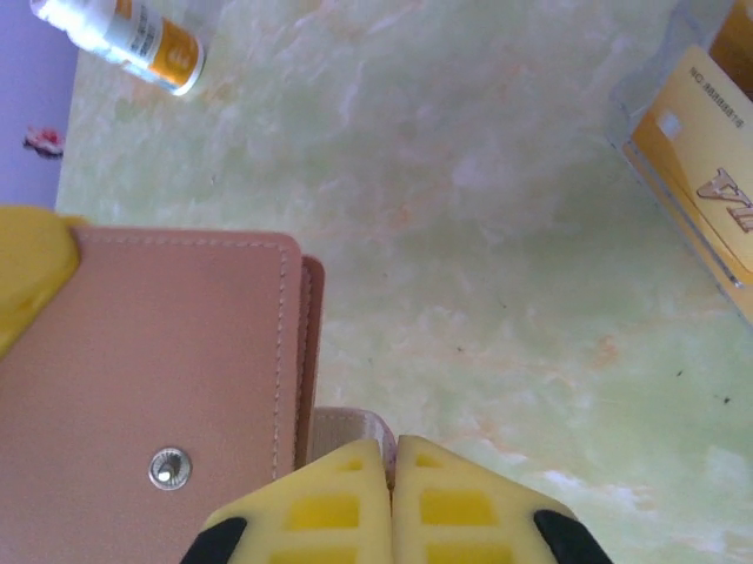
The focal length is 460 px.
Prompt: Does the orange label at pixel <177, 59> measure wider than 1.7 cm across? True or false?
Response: True.

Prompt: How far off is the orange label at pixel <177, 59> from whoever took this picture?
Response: Looks like 0.354 m.

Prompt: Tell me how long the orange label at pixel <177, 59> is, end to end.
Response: Around 0.042 m long.

